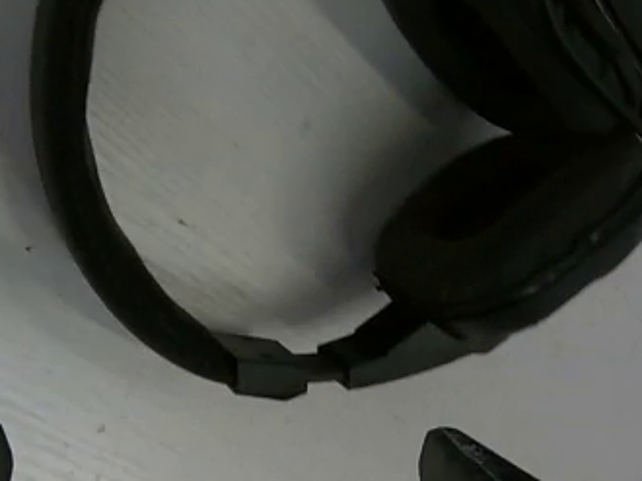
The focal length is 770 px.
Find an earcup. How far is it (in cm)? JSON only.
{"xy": [522, 221], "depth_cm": 21.6}
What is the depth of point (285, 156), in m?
0.244
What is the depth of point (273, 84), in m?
0.234
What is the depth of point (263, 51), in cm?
23.0
